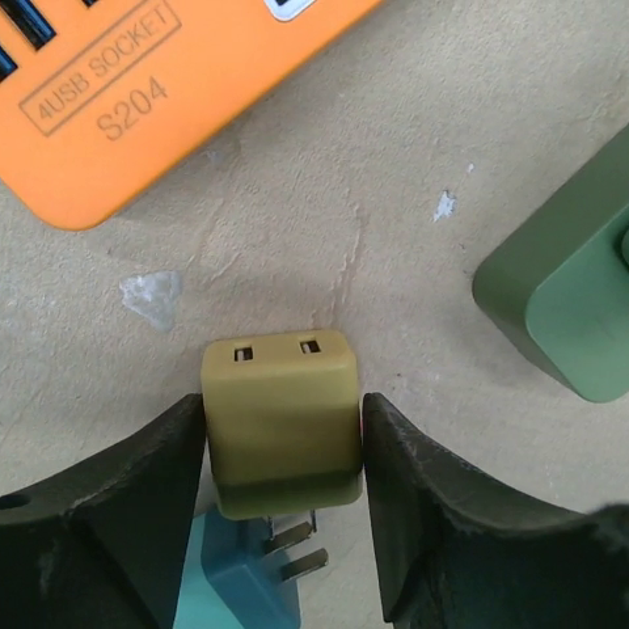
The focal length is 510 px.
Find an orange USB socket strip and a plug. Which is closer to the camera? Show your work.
Orange USB socket strip: pixel (79, 97), depth ≈ 9.5 cm
Plug: pixel (281, 392), depth ≈ 12.8 cm
Depths: 9.5 < 12.8
Answer: orange USB socket strip
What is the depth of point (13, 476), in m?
0.153
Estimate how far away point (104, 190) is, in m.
0.101
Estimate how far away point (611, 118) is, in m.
0.144
